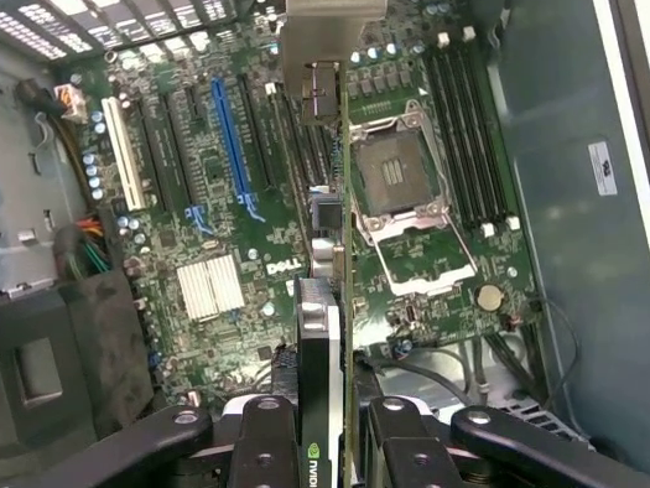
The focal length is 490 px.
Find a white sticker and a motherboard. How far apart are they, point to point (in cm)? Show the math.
White sticker: at (599, 151), depth ≈ 27.0 cm
Motherboard: at (206, 165), depth ≈ 37.8 cm
Gap across the image ≈ 24.1 cm
Depth gap = 37.8 - 27.0 = 10.8 cm
Distance = √(gap across the image² + depth gap²) = √(24.1² + 10.8²) = 26.4 cm
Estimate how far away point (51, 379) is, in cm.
25.2
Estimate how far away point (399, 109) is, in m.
0.38
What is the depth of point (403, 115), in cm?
37.8
